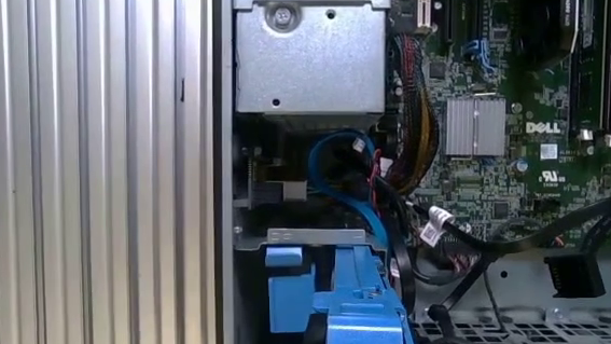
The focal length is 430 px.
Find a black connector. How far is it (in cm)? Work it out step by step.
Position in the image: (575, 274)
Opposite edges: (568, 251), (581, 298)
Size in the image = sqrt((581 - 568)^2 + (298 - 251)^2) = 49 px
Real size ≈ 1.5 cm
Distance from the camera = focal length * real size / size in the image = 430 * 1.5 / 49 = 13.2 cm
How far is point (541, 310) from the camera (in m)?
0.344
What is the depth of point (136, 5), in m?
0.341
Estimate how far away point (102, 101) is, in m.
0.345
